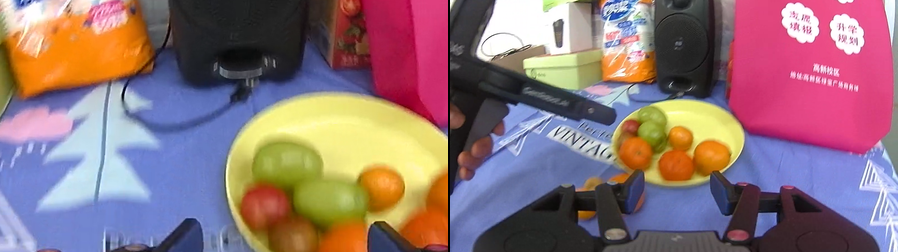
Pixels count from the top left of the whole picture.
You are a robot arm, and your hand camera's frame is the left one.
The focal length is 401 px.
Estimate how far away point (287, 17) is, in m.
0.35
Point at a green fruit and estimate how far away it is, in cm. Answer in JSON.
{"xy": [286, 161], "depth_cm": 26.2}
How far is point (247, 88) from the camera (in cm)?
37.0
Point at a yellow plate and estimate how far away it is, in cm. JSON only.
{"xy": [382, 120], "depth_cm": 34.0}
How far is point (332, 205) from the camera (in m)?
0.24
